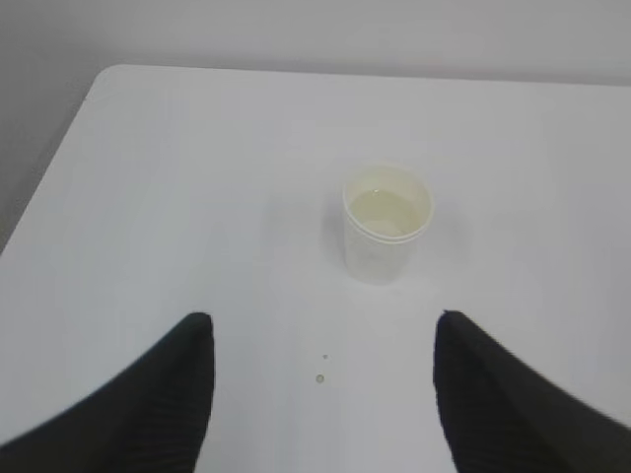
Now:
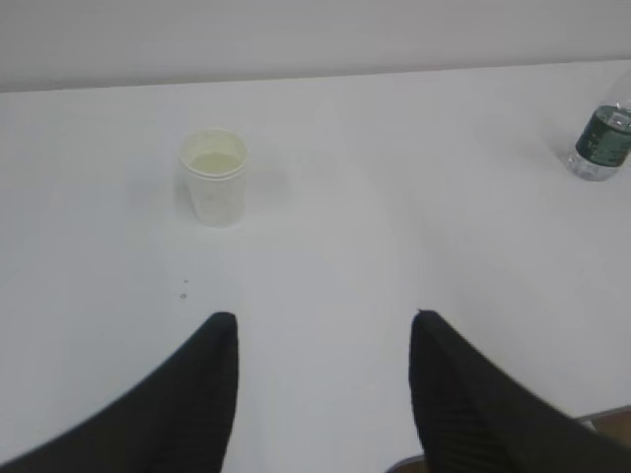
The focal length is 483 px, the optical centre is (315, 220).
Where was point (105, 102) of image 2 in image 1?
[258, 92]
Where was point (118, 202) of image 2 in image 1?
[258, 227]
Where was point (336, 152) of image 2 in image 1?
[535, 198]
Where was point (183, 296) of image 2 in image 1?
[320, 378]
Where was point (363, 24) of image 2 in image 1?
[597, 21]
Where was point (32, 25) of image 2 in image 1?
out of view
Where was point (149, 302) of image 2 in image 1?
[277, 378]
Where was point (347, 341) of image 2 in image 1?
out of view
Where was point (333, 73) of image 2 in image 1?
[536, 79]
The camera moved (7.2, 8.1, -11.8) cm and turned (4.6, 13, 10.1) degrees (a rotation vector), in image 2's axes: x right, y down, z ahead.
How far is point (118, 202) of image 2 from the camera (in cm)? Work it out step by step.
In image 1: (258, 227)
Lens distortion: small
Corrected for the turn = (258, 227) rotated by (-4.6, -13, -10.1) degrees = (148, 288)
Parallax in y = 288 - 202 = 86 px
Pixels from centre = 288 - 220 = 68 px
Depth = (focal length * move down - pixels from centre * move ahead) / parallax = (483 * 8.1 - 68 * (-11.8)) / 86 = (3912.3 - (-802.4)) / 86 = 4714.7 / 86 = 54.8 cm
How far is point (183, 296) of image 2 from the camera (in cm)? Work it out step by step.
In image 1: (320, 378)
Lens distortion: small
Corrected for the turn = (320, 378) rotated by (-4.6, -13, -10.1) degrees = (241, 432)
Parallax in y = 432 - 296 = 136 px
Pixels from centre = 432 - 220 = 212 px
Depth = (focal length * move down - pixels from centre * move ahead) / parallax = (483 * 8.1 - 212 * (-11.8)) / 136 = (3912.3 - (-2501.6)) / 136 = 6413.9 / 136 = 47.2 cm
